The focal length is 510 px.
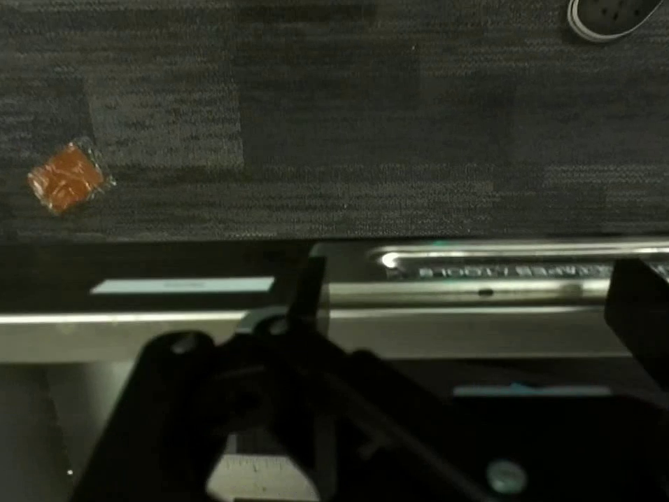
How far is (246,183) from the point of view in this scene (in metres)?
1.198

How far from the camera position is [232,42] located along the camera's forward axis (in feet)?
3.657

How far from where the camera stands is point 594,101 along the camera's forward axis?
3.475 feet

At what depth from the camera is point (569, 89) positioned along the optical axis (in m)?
1.058

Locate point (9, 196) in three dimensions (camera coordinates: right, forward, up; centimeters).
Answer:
(-75.9, 127.7, 12.8)

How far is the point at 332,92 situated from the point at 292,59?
0.352ft

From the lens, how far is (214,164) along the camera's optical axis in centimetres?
119.4

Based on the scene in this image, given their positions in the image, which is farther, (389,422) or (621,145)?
(621,145)

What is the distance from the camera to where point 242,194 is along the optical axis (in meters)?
1.206

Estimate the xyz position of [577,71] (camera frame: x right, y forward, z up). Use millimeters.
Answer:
(513, 1047, 380)

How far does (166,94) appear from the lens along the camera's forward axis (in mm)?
1164

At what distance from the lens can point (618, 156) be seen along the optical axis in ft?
3.553

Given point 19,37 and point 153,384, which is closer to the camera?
point 153,384

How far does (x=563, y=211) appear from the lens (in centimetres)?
113.1

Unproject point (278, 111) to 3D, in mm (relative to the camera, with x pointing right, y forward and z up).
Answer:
(-122, 1145, 306)

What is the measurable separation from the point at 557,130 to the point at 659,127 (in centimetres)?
21.8

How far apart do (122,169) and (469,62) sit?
0.812 metres

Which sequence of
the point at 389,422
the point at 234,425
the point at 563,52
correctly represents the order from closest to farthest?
the point at 389,422 < the point at 234,425 < the point at 563,52

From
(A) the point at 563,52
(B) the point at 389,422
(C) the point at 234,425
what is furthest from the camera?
(A) the point at 563,52

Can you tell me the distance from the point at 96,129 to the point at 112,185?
12.9 cm

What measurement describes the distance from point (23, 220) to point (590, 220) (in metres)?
1.328

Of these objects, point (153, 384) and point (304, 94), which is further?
point (304, 94)

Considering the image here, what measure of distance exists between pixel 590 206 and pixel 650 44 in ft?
1.152
